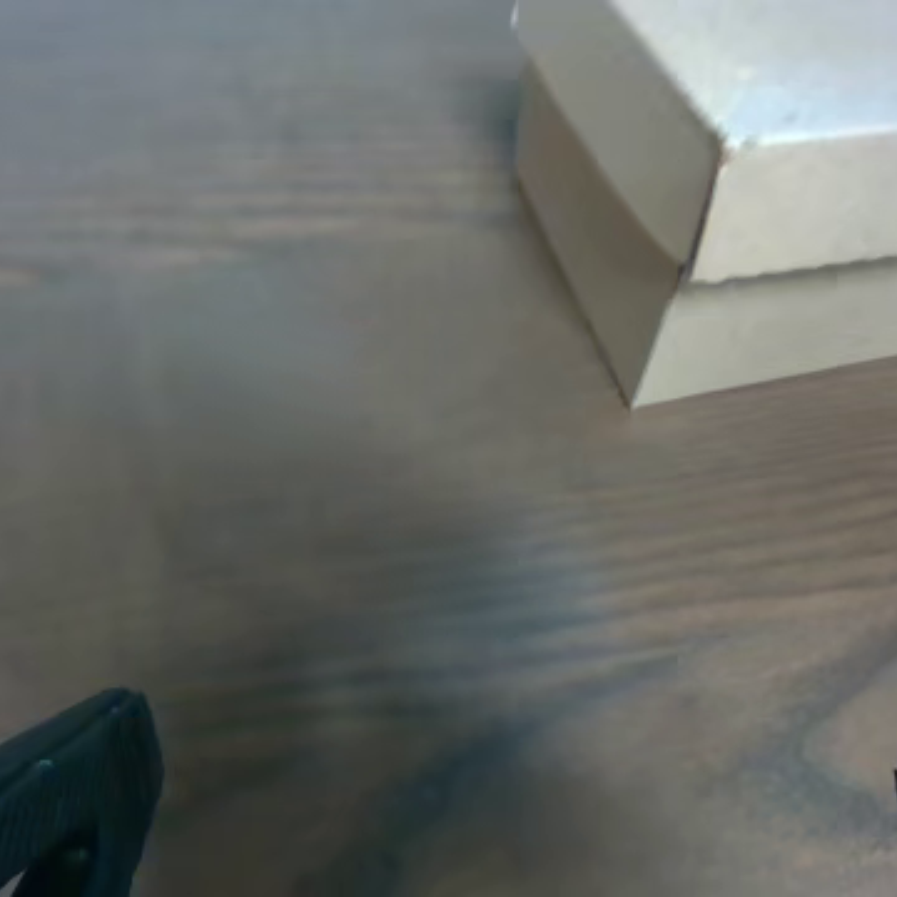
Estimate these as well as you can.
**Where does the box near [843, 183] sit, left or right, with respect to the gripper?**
Hmm, right.

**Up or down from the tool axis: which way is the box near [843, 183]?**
Shift up.

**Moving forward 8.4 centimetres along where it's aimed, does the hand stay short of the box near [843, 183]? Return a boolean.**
true

